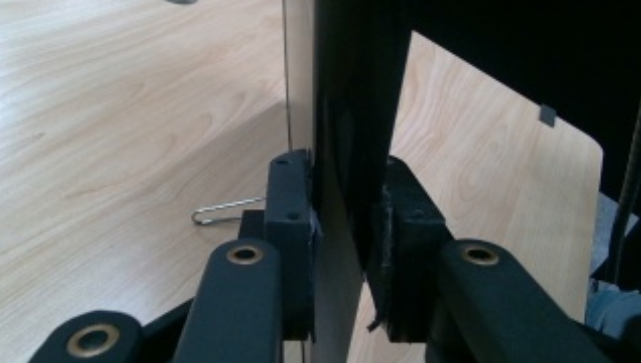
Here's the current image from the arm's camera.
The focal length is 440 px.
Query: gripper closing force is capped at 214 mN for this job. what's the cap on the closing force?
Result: the closing force is capped at 214 mN.
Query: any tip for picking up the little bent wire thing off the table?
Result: pinch it gently with the fingertips
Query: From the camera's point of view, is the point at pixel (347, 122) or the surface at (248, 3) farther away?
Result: the surface at (248, 3)
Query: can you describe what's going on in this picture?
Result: a black two-fingered gripper is reaching over a light wood-grain tabletop, with a dark upright panel between its fingers. a small bent metal wire lies on the table to the left, and a big black shape fills the upper right.
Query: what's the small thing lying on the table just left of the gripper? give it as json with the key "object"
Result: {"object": "paper clip"}
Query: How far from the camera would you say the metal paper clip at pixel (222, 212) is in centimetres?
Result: ~31.5 cm
